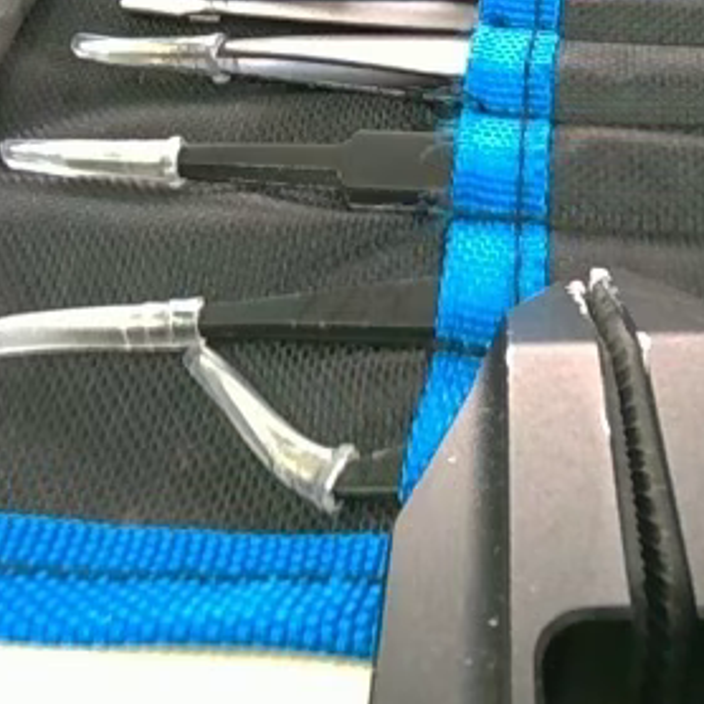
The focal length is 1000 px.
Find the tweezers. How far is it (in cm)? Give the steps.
Position in the image: (378, 168)
Edges: (11, 168), (452, 168)
Size in the image = 452 - 11 = 441 px
Physical size ≈ 6.2 cm
Depth = focal length × physical size / size in the image = 1000 × 6.2 / 441 = 14.1 cm
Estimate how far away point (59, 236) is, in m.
0.129
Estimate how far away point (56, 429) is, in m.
0.110
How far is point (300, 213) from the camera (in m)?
0.132
